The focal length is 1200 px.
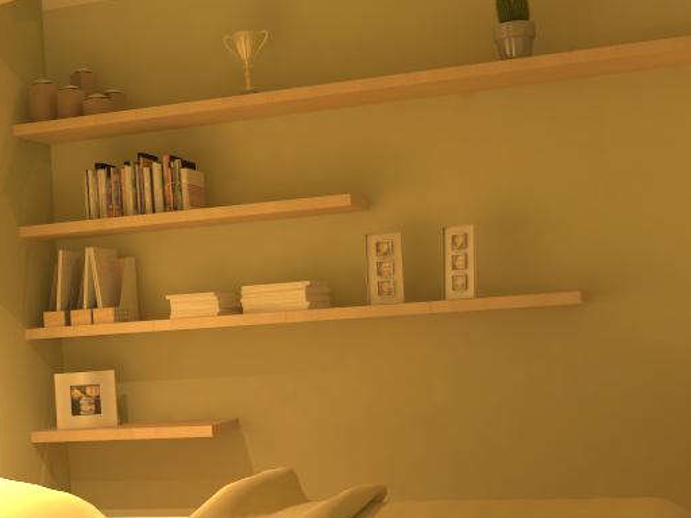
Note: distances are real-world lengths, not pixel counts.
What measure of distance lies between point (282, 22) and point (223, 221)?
81 centimetres

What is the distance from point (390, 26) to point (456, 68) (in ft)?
1.57

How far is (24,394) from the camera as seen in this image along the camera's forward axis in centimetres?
452

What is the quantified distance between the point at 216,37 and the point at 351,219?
3.00 ft

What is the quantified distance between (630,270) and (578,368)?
392mm

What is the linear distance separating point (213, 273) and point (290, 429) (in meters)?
0.68

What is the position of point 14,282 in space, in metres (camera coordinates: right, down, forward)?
(-1.27, 0.09, 4.51)

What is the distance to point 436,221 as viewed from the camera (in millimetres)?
4486

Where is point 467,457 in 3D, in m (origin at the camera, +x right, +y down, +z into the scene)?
(0.44, 0.73, 4.43)

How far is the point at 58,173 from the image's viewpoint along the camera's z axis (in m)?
4.87

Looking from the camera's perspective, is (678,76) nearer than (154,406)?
Yes

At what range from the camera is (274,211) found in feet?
14.2

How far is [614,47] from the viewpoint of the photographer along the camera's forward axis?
4.05 meters

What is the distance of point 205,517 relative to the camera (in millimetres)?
2914

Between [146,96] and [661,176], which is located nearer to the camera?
[661,176]

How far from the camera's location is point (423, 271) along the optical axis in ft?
14.7

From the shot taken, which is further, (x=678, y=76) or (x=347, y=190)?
(x=347, y=190)

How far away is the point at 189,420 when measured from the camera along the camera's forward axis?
15.4ft

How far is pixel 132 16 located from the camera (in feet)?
15.8

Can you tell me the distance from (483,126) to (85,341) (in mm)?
1804

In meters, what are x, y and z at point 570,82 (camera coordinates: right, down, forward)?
(0.80, -0.63, 4.38)
